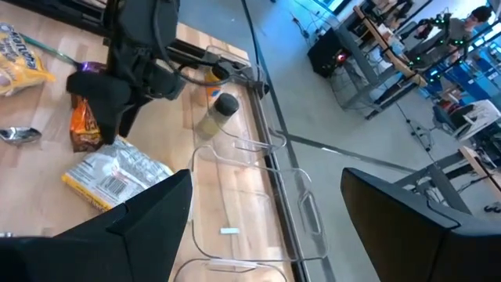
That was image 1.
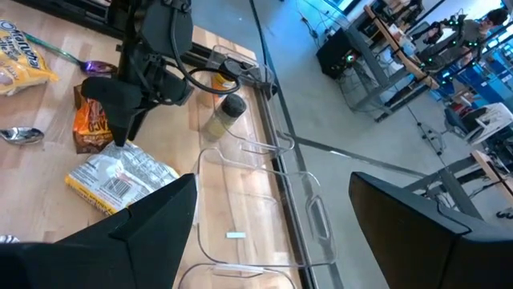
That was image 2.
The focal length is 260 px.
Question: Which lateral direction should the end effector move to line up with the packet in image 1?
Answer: left

